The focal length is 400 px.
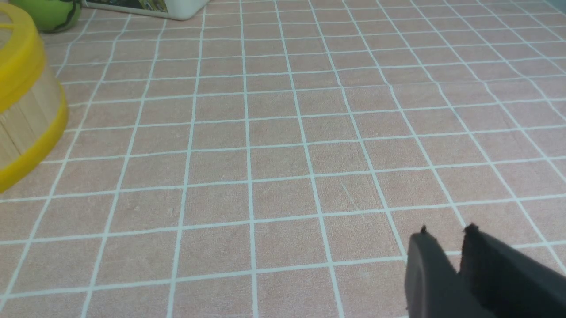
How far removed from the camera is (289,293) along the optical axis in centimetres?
24.1

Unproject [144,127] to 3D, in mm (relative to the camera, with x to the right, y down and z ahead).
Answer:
(-131, -35, 358)

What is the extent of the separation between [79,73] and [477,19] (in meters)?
0.489

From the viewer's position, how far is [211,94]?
1.304 feet

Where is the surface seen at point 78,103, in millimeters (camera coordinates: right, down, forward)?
(-204, -60, 385)

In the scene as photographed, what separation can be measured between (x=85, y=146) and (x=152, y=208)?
0.327ft

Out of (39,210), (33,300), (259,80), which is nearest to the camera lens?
(33,300)

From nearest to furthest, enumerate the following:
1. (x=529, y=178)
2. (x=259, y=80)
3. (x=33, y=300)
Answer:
(x=33, y=300), (x=529, y=178), (x=259, y=80)

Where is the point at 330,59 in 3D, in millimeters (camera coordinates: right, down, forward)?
(43, -120, 451)

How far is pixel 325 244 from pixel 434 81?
24.0 cm

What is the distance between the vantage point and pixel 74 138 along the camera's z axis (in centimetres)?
34.8

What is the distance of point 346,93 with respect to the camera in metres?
0.399

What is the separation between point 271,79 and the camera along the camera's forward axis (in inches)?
16.48

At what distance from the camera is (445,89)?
0.405 m

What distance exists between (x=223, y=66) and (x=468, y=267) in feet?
1.251

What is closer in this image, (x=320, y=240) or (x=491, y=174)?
(x=320, y=240)

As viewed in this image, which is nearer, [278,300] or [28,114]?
[278,300]

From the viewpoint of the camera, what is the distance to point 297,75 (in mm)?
425

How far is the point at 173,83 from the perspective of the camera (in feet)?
1.349

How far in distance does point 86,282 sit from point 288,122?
0.204 meters

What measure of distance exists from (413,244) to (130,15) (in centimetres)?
54.5

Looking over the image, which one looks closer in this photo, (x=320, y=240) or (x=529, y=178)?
(x=320, y=240)

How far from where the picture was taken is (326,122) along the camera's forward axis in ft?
1.199
